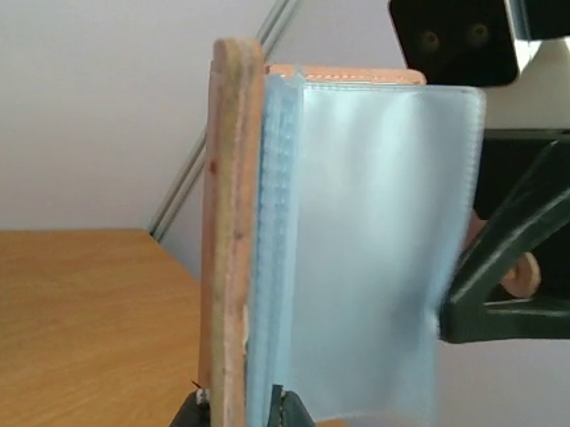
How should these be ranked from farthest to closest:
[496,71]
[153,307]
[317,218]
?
[153,307] > [496,71] > [317,218]

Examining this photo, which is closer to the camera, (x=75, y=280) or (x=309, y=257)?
(x=309, y=257)

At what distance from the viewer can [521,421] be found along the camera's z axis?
743 millimetres

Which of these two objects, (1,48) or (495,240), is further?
(1,48)

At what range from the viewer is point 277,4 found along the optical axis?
891 mm

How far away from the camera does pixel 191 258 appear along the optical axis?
38.89 inches

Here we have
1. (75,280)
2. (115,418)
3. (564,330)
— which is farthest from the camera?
(75,280)

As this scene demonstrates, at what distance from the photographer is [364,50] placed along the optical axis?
2.794 ft

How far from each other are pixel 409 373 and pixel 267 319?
101 millimetres

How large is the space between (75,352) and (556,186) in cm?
56.2

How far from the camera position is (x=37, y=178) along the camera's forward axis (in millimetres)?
708

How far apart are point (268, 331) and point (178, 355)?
2.162ft

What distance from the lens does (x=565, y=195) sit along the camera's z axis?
160 millimetres

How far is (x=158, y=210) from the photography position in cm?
99.1

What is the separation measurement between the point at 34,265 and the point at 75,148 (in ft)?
0.586

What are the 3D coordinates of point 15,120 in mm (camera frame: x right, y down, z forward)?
(-340, -118, 626)

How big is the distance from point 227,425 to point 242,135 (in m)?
0.042

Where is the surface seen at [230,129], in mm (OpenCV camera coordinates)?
(-8, -12, 76)

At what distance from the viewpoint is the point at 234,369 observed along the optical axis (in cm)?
7.6

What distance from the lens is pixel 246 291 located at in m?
0.079

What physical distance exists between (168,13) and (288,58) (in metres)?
0.251

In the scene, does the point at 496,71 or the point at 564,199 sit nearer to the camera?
the point at 564,199

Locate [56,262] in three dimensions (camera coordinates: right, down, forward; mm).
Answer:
(-331, 71, 718)
